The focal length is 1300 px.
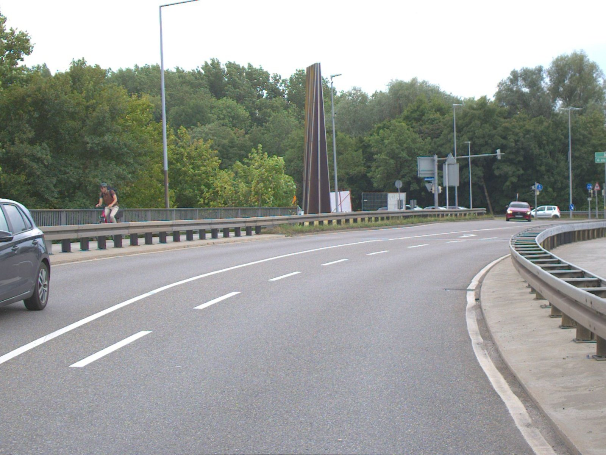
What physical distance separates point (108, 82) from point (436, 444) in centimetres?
4538

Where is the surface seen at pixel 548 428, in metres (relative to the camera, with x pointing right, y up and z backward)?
(1.63, -1.32, -8.67)

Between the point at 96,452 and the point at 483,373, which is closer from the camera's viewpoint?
the point at 96,452

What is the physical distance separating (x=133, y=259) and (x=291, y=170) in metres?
33.2

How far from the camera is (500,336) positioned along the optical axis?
1417 cm

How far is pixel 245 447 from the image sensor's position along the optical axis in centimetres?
782

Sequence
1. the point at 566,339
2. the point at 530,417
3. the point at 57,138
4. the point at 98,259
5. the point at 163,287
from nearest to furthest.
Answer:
the point at 530,417 → the point at 566,339 → the point at 163,287 → the point at 98,259 → the point at 57,138

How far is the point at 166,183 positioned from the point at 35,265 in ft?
117

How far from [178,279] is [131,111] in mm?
27709

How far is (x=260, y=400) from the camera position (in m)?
9.64

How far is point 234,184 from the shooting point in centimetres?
5809

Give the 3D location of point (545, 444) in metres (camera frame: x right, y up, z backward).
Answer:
(1.52, -1.35, -8.15)

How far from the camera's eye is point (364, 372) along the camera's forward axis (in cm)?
1124

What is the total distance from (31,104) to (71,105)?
5.97 feet

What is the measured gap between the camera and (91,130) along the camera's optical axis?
47472 mm

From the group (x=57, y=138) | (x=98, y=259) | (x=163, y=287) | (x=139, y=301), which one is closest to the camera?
(x=139, y=301)

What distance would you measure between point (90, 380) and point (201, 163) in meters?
51.2

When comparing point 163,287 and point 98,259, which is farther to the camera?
point 98,259

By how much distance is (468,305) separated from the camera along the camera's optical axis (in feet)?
60.1

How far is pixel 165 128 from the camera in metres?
50.2

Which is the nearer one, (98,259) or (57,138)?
(98,259)

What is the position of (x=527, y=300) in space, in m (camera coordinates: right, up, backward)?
(3.06, -0.99, -17.77)

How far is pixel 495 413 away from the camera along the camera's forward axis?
9.23 metres
